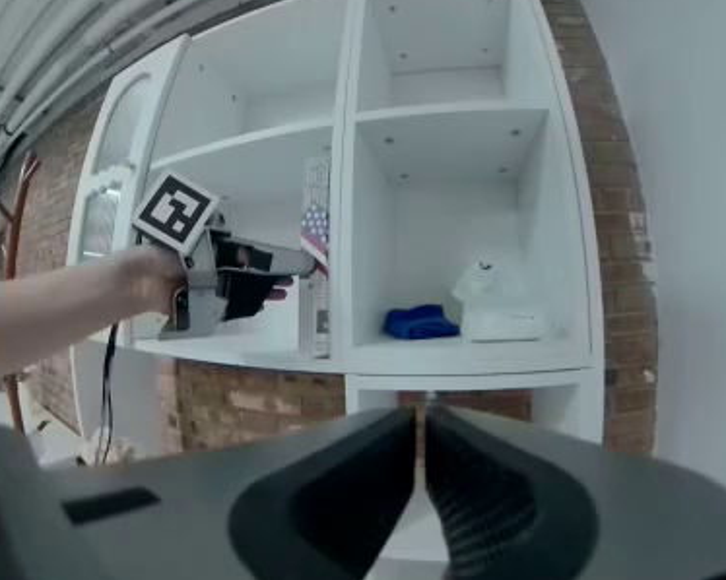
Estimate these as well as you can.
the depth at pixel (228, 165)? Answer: It's about 484 millimetres away.
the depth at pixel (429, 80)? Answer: It's about 568 millimetres away.
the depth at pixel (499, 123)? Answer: It's about 324 millimetres away.
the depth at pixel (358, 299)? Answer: It's about 365 millimetres away.
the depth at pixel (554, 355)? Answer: It's about 274 millimetres away.
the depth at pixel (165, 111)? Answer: It's about 492 millimetres away.
